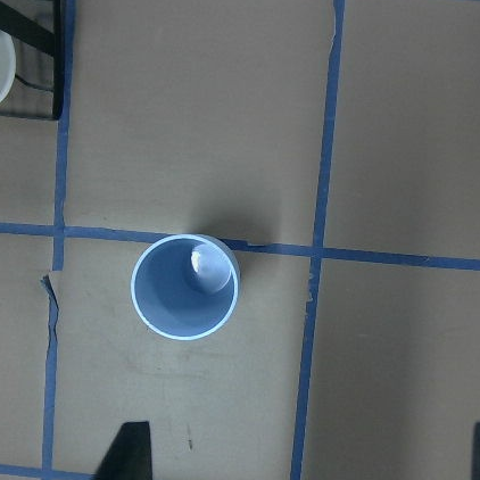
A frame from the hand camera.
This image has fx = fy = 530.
In the left-right direction, how far is the pale blue plastic cup from the fingers (m)? 0.090 m to the left.
